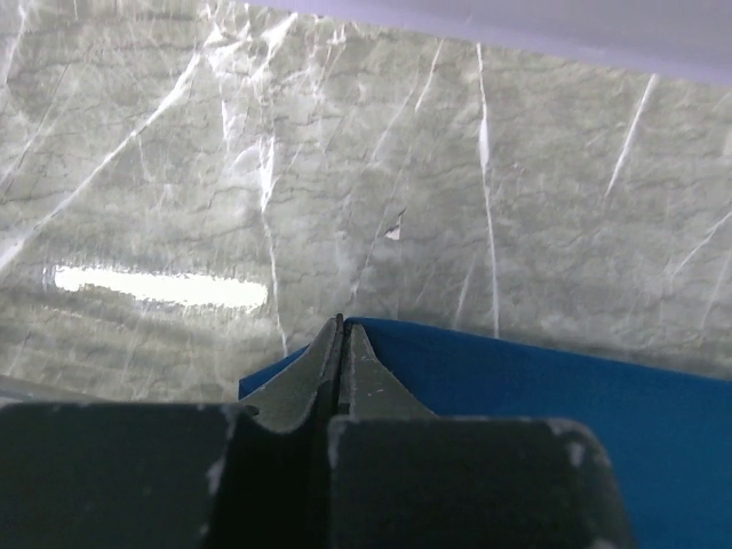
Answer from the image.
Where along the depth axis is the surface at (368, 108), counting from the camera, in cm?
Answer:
20.0 cm
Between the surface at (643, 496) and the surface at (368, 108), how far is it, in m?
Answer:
0.228 m
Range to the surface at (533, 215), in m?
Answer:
0.210 m
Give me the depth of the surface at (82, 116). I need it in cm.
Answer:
18.3 cm
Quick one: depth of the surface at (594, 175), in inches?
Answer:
8.5 in
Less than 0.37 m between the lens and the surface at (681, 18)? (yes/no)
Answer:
Yes
